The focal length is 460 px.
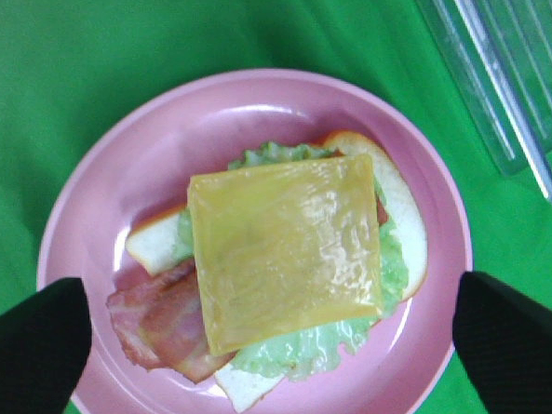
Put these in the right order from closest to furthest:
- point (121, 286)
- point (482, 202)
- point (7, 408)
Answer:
point (7, 408) → point (121, 286) → point (482, 202)

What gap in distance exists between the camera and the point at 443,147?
0.832 feet

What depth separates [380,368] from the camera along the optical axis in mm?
266

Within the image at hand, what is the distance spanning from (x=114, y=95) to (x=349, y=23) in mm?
122

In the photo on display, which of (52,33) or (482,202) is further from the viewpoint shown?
(482,202)

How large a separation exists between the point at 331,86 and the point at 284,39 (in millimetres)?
43

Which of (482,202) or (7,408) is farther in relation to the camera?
(482,202)

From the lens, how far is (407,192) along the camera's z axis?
0.757 feet

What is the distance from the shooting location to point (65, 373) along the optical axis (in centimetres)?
10.8

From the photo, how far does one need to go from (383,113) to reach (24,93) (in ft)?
0.55

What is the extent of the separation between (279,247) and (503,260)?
0.15 metres

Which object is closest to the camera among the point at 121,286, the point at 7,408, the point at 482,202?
the point at 7,408

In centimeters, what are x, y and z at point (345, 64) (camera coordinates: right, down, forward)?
(3.6, -7.3, 23.3)

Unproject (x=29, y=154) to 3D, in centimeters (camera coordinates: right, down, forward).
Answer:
(-11.9, -2.5, 22.1)

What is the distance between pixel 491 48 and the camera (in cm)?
19.8

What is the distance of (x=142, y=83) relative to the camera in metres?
0.22

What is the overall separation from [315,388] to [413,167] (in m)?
0.14

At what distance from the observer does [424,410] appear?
11.36 inches

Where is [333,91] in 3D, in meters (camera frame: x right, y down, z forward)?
(0.026, -0.052, 0.207)

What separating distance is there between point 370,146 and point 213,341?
0.387ft

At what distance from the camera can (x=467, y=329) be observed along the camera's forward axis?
0.12 meters

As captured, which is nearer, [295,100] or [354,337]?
[295,100]

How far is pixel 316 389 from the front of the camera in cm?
26.6
